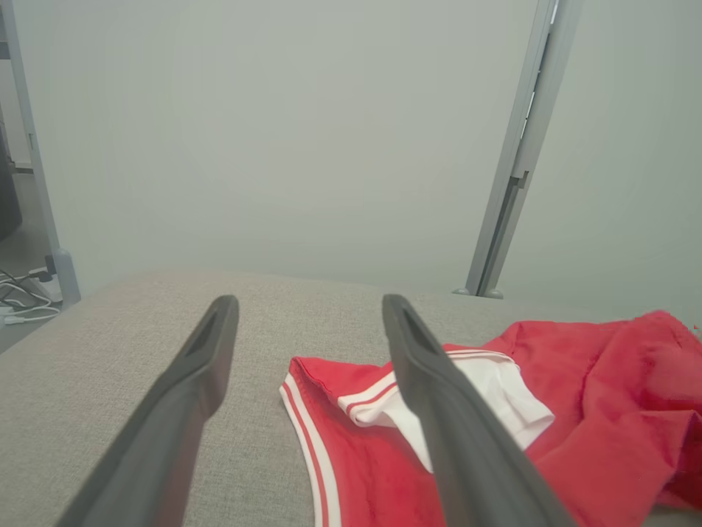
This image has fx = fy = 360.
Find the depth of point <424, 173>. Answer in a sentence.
I'd estimate 74.7 centimeters.
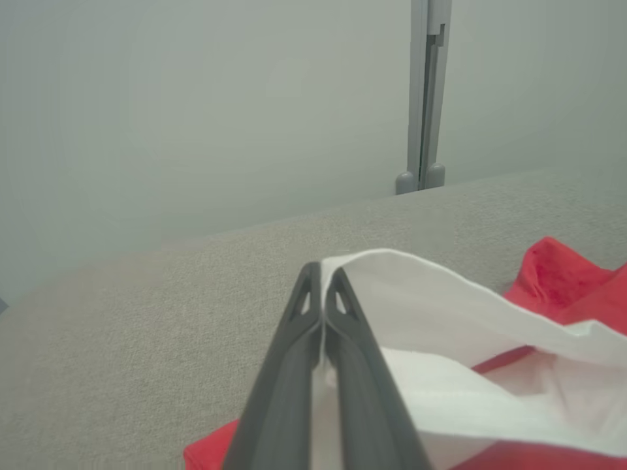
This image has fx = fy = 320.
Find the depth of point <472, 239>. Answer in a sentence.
I'd estimate 28.2 centimeters.
